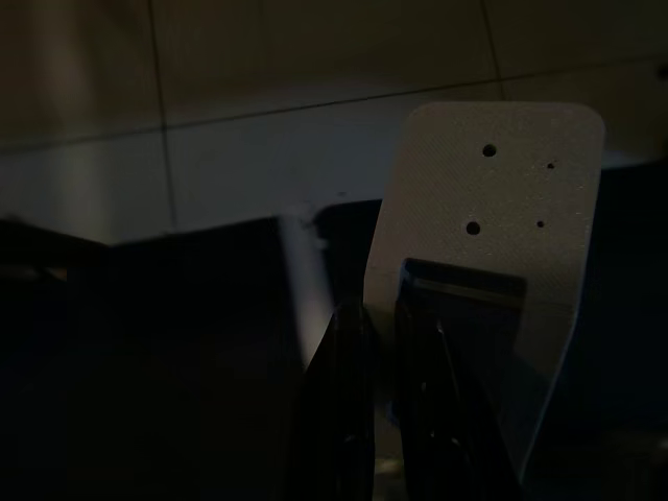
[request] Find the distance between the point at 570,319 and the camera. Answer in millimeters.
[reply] about 93 millimeters
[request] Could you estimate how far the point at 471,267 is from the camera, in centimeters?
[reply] about 10.1 centimeters
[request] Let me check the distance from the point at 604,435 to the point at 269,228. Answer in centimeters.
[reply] about 59.6 centimeters
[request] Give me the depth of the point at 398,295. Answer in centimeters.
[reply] about 10.4 centimeters
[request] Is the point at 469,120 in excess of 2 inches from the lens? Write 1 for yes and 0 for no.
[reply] 1
